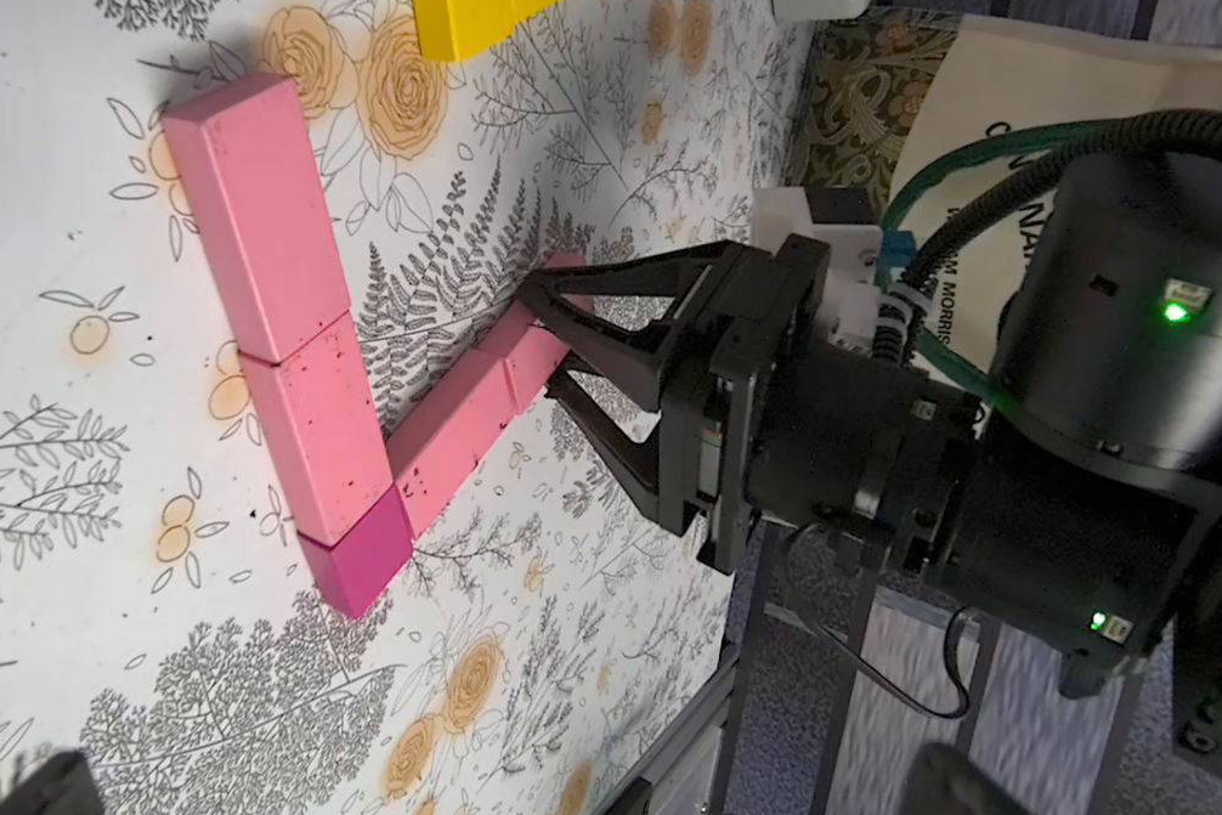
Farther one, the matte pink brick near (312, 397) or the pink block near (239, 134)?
The matte pink brick.
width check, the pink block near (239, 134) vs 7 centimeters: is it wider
No.
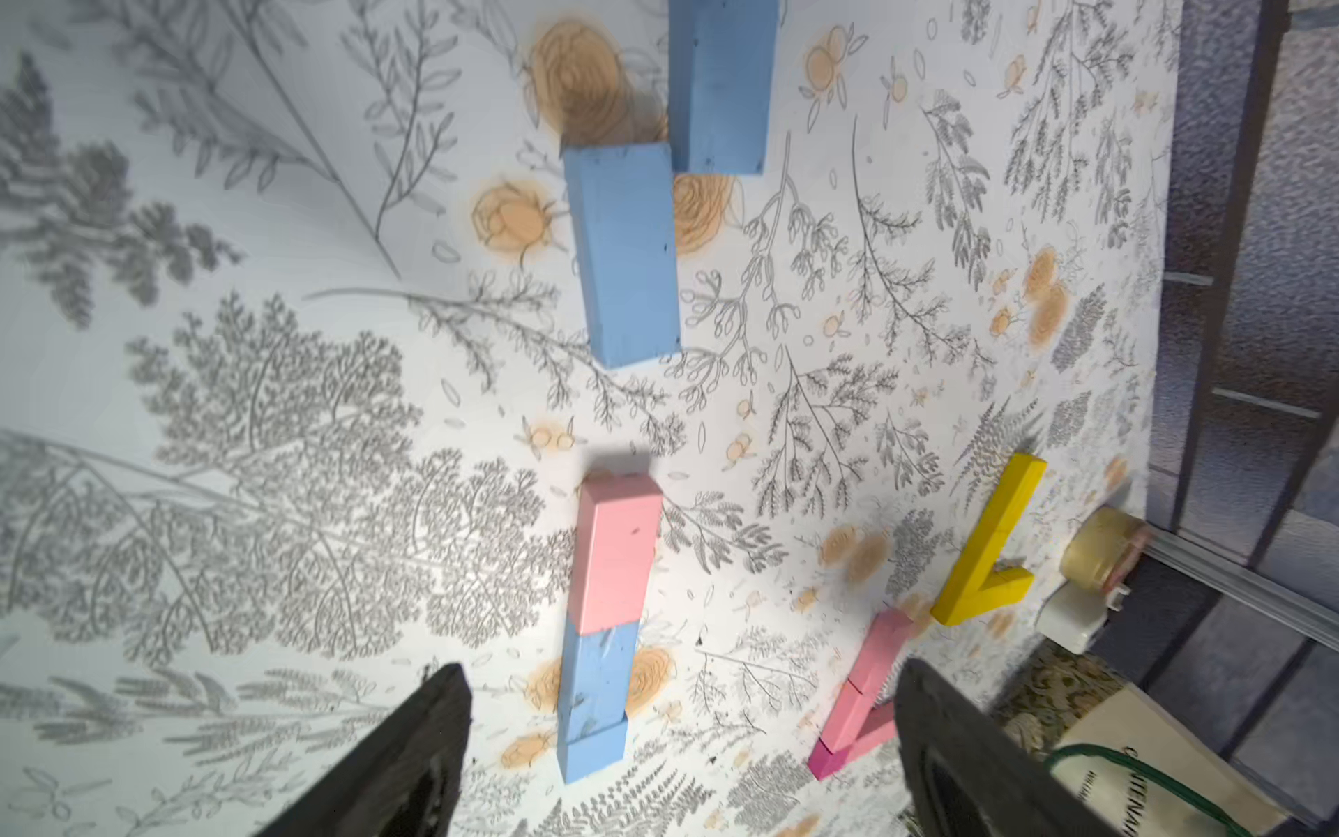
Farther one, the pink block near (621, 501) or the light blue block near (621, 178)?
The pink block.
